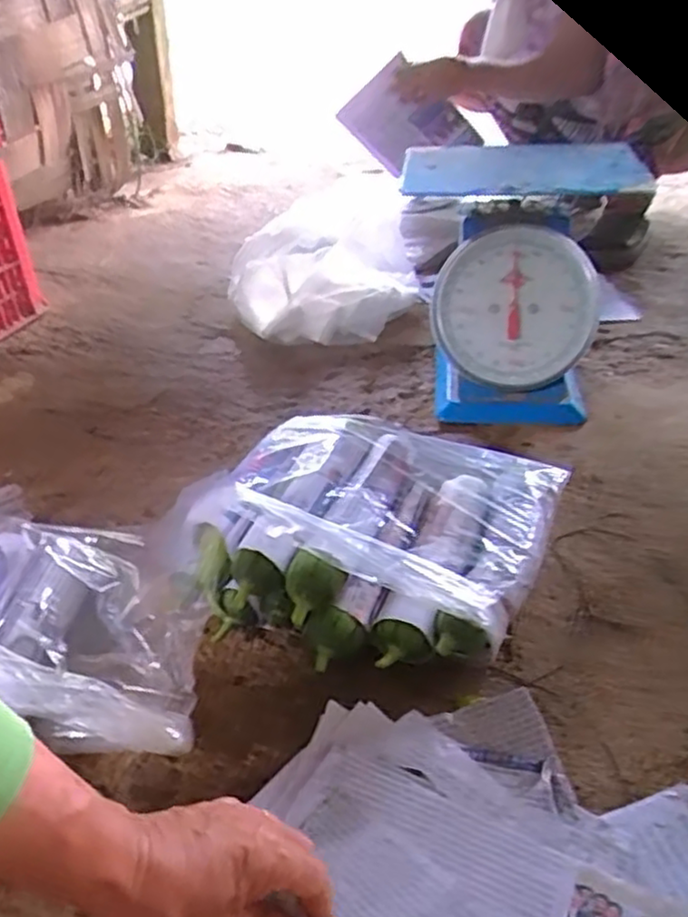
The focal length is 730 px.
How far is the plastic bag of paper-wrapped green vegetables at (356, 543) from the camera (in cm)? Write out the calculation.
Opposite edges: (188, 519), (552, 519)
Actual size ≈ 35.5 cm
Apparent size = 552 - 188 = 364 px
Distance from the camera = focal length · actual size / apparent size = 730 · 35.5 / 364 = 71.2 cm
